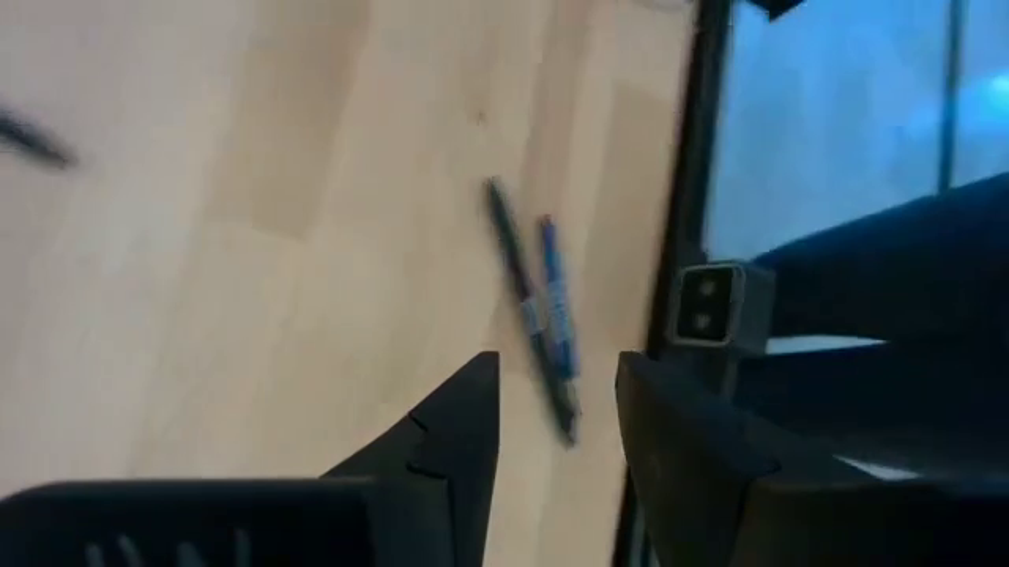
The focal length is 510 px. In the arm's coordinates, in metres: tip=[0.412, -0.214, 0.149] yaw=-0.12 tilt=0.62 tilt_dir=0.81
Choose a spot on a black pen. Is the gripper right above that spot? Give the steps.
Black pen: at (558, 388)
Going straight down, the gripper lands at: (411, 366)
Gap right in the image: about 0.076 m
Gap up in the image: about -0.012 m
Image right, in the arm's axes = (cos(yaw), sin(yaw)) = (cos(-0.12), sin(-0.12)) = (0.993, -0.120)
Image up, in the arm's axes = (-sin(yaw), cos(yaw)) = (0.120, 0.993)
Move = gap right * image right + gap up * image up = 0.076 * (0.993, -0.120) + (-0.012) * (0.120, 0.993) = (0.074, -0.021) m
Goal = tip + move = (0.412, -0.214) + (0.074, -0.021) = (0.486, -0.235) m
Distance to move = sqrt(0.074^2 + (-0.021)^2) = 0.077 m
Lined up (within 0.02 m)? 0.077 >= 0.02, so no
